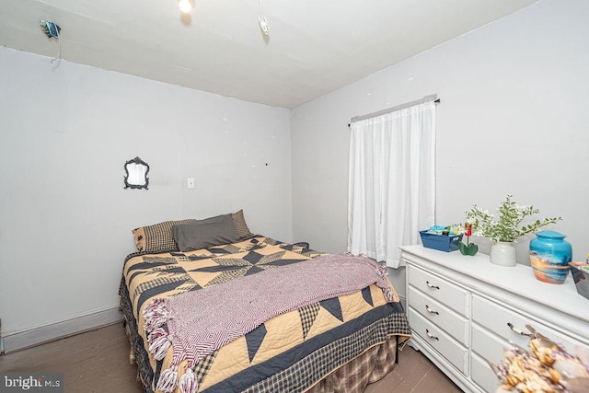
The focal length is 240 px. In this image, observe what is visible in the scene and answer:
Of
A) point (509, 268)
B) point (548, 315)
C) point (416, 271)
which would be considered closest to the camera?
point (548, 315)

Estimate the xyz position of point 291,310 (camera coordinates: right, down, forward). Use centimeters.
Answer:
(-2, 58, 123)

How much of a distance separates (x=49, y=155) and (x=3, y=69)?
72cm

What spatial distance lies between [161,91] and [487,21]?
2.98 m

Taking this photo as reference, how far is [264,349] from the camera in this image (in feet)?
3.59

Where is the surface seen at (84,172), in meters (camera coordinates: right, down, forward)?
(-1.98, -0.23, 2.29)

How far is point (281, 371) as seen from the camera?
1.11 metres

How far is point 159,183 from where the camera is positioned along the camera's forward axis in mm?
2684

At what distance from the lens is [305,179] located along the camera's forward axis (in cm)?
348

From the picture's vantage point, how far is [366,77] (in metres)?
2.59

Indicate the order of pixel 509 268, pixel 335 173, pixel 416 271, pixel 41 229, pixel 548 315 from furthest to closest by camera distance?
pixel 335 173 → pixel 41 229 → pixel 416 271 → pixel 509 268 → pixel 548 315

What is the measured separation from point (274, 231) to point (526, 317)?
9.36 ft

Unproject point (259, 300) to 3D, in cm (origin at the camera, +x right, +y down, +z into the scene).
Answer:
(-18, 54, 125)

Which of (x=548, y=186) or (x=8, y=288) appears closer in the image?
(x=548, y=186)

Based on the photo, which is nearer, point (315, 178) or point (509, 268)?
point (509, 268)

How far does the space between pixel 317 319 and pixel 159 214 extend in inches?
86.1

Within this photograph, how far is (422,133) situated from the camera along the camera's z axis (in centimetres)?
213

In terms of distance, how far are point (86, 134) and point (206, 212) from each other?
1.38m

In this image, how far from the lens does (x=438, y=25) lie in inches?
68.9

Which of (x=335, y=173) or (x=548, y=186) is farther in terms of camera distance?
(x=335, y=173)

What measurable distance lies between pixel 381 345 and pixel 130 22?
2.81 meters

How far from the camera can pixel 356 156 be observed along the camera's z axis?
270 centimetres

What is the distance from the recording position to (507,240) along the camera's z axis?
150 cm
